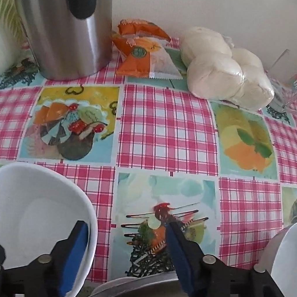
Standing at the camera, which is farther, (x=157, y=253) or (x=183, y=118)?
(x=183, y=118)

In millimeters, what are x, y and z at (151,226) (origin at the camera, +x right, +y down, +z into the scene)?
(5, 78, 168)

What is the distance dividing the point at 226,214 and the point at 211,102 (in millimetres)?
159

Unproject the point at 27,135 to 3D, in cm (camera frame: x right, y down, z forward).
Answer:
(-14.8, -2.2, 18.5)

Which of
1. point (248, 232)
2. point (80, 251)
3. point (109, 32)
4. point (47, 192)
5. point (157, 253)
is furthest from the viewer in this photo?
point (109, 32)

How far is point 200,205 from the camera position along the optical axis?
0.185m

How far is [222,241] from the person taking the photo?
172 millimetres

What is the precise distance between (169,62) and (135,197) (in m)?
0.187

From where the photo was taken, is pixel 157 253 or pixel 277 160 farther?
pixel 277 160

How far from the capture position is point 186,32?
0.249 m

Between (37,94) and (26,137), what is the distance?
0.074 meters

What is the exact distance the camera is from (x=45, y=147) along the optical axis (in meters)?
0.183

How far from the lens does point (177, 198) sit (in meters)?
0.185

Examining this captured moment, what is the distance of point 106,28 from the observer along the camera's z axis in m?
0.206

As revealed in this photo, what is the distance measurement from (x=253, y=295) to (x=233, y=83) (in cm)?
23.5

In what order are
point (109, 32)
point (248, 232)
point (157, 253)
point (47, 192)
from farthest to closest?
point (109, 32) > point (248, 232) > point (157, 253) > point (47, 192)

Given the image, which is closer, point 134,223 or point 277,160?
point 134,223

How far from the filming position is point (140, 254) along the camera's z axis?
0.154 m

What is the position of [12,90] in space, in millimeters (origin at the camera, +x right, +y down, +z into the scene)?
(-209, -104, 214)

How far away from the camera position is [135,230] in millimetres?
163

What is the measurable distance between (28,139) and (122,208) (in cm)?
14.3

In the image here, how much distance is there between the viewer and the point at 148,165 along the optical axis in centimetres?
19.4

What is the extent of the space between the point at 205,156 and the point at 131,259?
0.145 meters
